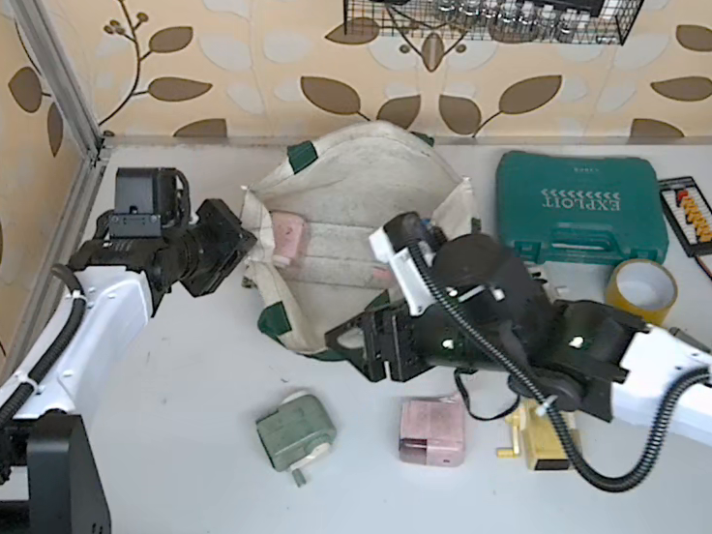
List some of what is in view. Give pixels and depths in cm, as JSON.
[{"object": "green plastic tool case", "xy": [559, 209], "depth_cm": 106.7}]
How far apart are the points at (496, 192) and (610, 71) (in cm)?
27.3
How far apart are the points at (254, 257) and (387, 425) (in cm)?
26.7
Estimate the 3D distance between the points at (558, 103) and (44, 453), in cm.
96.7
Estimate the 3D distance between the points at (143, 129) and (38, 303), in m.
0.343
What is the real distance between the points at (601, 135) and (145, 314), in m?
0.893
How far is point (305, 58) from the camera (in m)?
1.123
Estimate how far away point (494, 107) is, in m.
1.205
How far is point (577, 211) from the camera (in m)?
1.066
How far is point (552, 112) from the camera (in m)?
1.208
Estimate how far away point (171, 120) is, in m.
1.233
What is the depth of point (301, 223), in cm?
100.7
